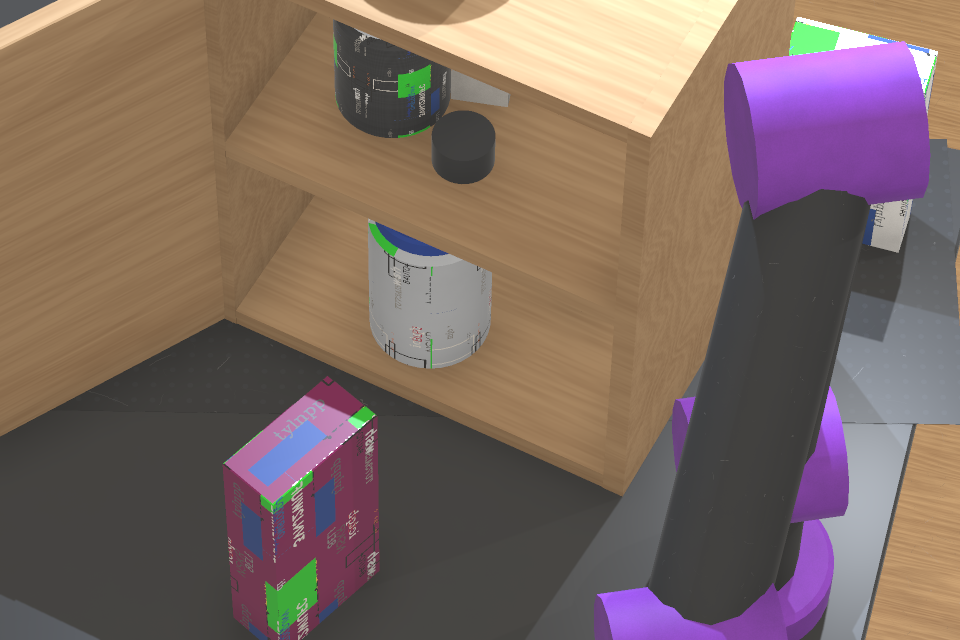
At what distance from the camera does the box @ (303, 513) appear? Close to 8.2 feet.
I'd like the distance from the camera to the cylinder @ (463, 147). I'd estimate 8.4 feet.
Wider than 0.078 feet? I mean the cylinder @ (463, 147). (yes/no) Yes.
